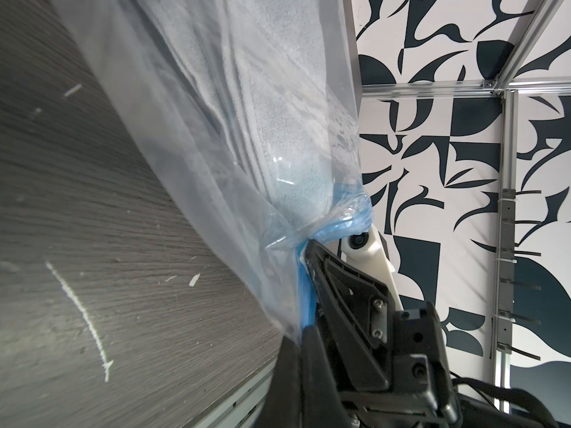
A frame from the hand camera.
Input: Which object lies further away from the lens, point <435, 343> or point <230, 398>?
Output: point <230, 398>
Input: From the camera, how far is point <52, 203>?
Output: roughly 11.4cm
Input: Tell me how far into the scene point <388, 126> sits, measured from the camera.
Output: roughly 83.2cm
